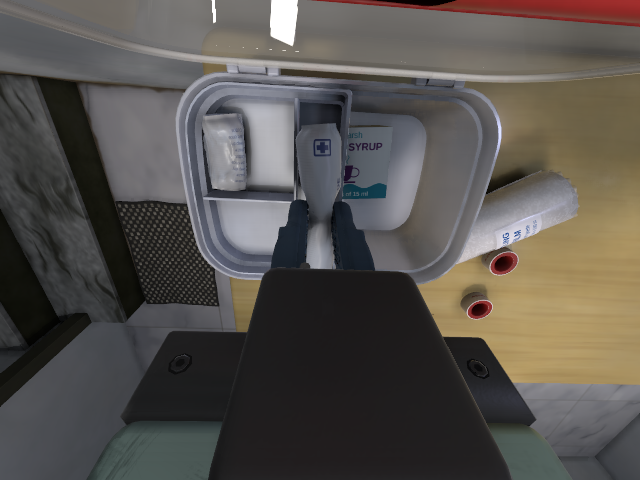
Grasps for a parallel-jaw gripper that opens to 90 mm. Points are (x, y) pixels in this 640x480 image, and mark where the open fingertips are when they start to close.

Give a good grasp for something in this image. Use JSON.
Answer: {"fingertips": [[456, 313], [493, 291]]}

